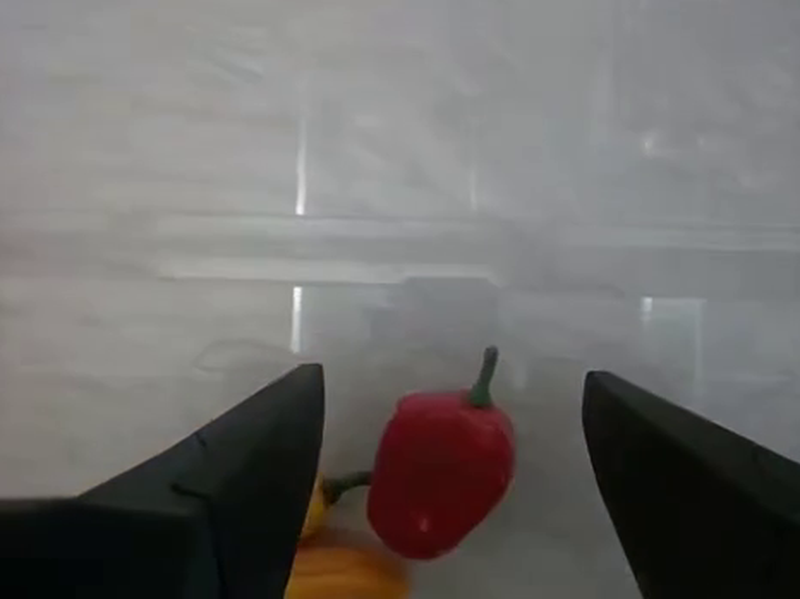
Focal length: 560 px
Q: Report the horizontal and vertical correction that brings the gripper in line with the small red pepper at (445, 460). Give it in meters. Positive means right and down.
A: [-0.002, +0.019]
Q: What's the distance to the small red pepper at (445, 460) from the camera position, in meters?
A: 0.118
